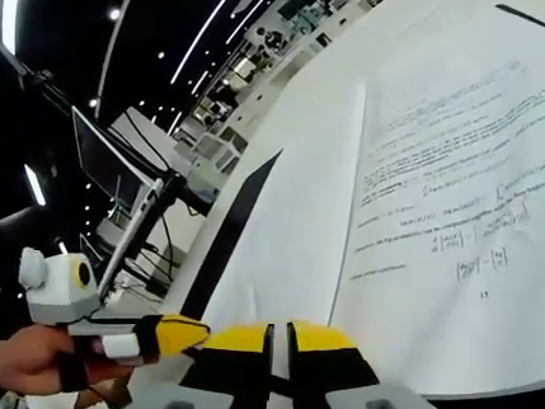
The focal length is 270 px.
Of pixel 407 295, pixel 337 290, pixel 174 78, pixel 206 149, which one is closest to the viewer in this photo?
pixel 407 295

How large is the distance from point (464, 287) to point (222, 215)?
0.429 meters

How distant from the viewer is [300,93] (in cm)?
63.1

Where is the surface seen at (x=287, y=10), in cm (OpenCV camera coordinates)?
(30.0, -394.4, 442.7)

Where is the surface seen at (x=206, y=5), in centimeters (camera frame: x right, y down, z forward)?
(-119.0, -357.1, 374.6)

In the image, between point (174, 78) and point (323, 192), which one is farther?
point (174, 78)

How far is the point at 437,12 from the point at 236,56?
217.26 inches

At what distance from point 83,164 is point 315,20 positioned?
5.364 m

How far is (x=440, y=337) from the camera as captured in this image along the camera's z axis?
7.2 cm

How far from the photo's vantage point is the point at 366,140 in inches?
8.01

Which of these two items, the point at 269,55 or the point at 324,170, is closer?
the point at 324,170

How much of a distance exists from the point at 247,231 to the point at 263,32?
5623 millimetres

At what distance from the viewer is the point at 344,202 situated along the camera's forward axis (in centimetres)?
17.8

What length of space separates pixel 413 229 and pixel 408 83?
0.510 feet

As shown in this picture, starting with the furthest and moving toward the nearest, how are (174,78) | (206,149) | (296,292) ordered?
1. (174,78)
2. (206,149)
3. (296,292)

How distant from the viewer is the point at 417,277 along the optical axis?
0.097 metres

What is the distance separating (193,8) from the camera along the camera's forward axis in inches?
139.56

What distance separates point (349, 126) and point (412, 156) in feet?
0.384

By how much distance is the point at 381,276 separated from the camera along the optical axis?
113mm

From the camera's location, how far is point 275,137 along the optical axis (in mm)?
532

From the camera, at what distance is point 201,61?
16.065 feet

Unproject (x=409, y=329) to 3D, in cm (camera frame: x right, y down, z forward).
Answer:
(5.2, 4.7, 8.4)

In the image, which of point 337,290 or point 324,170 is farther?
point 324,170
